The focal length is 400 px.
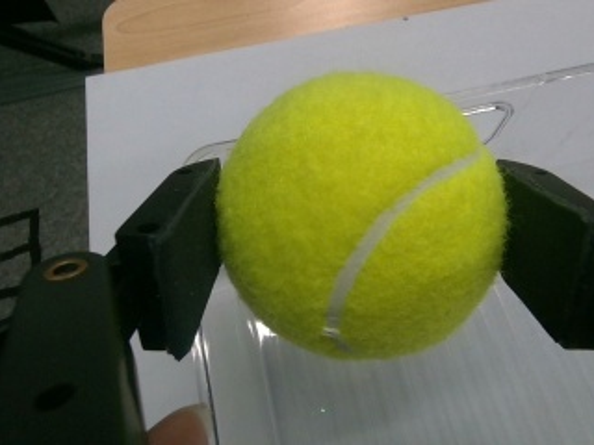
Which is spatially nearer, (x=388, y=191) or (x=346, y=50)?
(x=388, y=191)

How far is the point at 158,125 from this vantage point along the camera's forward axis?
0.238m

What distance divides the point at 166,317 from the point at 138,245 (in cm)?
1.4

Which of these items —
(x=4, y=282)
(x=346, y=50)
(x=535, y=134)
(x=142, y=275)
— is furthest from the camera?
(x=4, y=282)

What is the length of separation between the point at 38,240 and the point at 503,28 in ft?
3.587

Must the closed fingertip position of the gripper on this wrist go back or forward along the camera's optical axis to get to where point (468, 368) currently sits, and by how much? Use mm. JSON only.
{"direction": "forward", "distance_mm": 57}

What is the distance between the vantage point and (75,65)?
118.2 centimetres

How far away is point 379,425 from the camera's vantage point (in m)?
0.158

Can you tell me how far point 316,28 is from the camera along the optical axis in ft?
0.939

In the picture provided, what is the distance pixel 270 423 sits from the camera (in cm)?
16.1

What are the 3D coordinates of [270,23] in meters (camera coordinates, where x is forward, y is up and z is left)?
(0.297, 0.146, 0.019)

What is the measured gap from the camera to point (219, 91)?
245 millimetres

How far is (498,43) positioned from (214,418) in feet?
0.841

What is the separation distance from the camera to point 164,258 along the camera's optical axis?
0.227 ft

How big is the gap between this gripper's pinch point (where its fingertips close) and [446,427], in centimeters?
11.0

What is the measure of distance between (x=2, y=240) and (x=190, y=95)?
1.019 meters

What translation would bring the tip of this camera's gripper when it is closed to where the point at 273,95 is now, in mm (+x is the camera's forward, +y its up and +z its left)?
(133, 70, 27)

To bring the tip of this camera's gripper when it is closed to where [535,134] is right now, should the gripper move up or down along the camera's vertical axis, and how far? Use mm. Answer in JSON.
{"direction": "up", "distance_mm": 44}

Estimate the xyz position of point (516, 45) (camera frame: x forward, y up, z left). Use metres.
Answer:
(0.235, 0.109, -0.135)

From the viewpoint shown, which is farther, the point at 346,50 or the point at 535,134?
the point at 346,50

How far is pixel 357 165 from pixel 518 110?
0.198m

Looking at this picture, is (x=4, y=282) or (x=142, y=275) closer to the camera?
(x=142, y=275)

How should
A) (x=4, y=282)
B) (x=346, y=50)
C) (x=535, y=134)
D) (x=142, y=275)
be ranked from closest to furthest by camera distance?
(x=142, y=275)
(x=535, y=134)
(x=346, y=50)
(x=4, y=282)

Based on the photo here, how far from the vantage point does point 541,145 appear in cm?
20.6

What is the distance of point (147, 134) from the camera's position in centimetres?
23.6

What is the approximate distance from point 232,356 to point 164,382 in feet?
0.099

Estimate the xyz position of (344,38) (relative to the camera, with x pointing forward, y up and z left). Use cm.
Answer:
(24.9, 11.5, -3.0)
